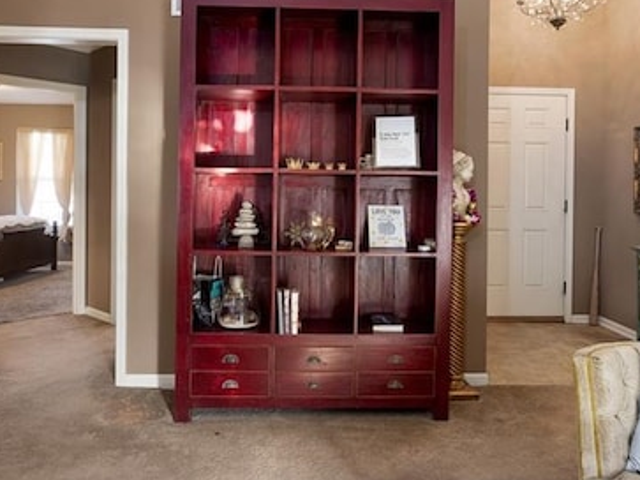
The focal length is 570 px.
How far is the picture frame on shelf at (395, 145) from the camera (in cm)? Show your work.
Edge pixels: (395, 115), (395, 168)
Real size: about 30.3 cm
Size in the image = 168 - 115 = 53 px
Depth = focal length * real size / size in the image = 570 * 30.3 / 53 = 325.9 cm
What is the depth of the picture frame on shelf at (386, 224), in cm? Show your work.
Edge pixels: (387, 204), (387, 249)
Real size: about 26.3 cm
Size in the image = 249 - 204 = 45 px
Depth = focal length * real size / size in the image = 570 * 26.3 / 45 = 333.1 cm
